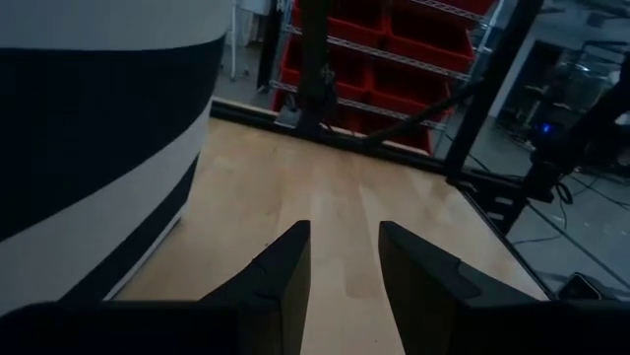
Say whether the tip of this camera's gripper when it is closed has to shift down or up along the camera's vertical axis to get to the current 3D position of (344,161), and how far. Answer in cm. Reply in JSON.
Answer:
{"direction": "up", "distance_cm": 6.0}

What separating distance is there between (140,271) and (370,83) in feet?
6.505

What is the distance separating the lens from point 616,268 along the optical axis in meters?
2.287

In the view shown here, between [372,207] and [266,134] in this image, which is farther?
[266,134]

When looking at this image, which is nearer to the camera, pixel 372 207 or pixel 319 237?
pixel 319 237

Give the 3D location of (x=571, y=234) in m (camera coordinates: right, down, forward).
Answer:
(2.151, 0.454, 2.663)

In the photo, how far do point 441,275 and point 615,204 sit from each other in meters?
5.207

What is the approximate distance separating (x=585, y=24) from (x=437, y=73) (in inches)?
181.63

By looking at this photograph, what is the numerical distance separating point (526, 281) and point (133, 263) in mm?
489

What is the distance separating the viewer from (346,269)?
1.220ft

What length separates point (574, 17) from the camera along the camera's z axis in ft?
15.784

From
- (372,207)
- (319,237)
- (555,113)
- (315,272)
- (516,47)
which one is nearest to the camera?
(315,272)

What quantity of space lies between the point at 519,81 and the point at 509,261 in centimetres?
611.5

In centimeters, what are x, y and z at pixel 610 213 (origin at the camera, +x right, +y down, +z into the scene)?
(324.0, 36.3, 347.5)

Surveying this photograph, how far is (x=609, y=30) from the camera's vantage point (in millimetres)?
4681

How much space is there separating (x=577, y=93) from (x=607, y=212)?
2.489 m

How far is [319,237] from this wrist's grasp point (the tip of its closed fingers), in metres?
0.310

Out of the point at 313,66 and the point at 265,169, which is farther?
the point at 313,66

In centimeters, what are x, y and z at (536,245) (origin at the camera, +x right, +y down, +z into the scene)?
(161.3, 47.3, 231.3)

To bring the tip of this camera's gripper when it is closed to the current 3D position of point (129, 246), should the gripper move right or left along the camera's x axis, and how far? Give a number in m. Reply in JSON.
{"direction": "left", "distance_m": 0.150}

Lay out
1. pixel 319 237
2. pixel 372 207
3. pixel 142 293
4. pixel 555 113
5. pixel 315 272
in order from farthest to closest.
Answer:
pixel 555 113 > pixel 372 207 > pixel 319 237 > pixel 315 272 > pixel 142 293

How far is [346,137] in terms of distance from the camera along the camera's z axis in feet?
2.527

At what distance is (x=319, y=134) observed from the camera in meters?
0.751

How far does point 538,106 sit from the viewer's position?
207.75 inches

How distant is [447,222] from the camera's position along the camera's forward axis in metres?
0.553

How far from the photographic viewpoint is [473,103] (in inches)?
28.12

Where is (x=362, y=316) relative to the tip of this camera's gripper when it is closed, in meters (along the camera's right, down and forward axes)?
(0.035, 0.115, 0.205)
